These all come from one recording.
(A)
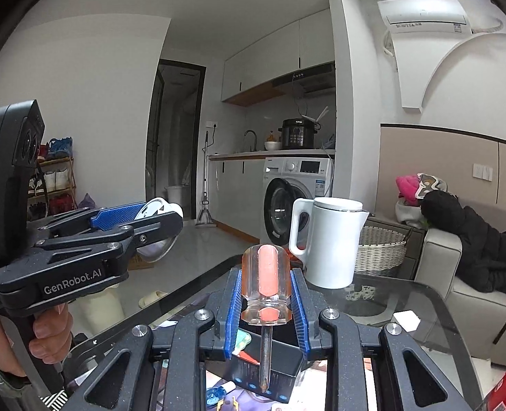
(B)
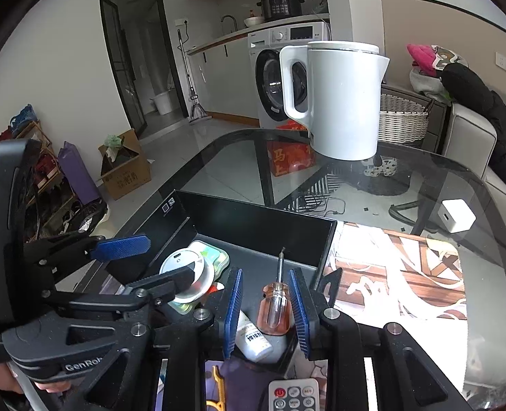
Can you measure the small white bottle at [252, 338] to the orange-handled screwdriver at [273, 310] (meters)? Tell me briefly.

About 0.030 m apart.

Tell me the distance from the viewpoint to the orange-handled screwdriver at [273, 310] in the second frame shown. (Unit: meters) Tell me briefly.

Depth: 0.157 m.

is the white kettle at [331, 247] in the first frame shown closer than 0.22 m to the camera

no

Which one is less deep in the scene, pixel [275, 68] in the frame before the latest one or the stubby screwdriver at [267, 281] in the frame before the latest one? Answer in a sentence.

I'd say the stubby screwdriver at [267, 281] in the frame before the latest one.

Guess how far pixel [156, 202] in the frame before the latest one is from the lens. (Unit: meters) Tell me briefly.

Roughly 0.171 m.

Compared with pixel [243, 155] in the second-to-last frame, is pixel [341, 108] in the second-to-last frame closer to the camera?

yes

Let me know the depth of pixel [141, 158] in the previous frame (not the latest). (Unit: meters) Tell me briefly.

1.597 m.

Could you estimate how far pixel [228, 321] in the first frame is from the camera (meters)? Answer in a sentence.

Pixel [228, 321] in the first frame sits about 0.073 m away.

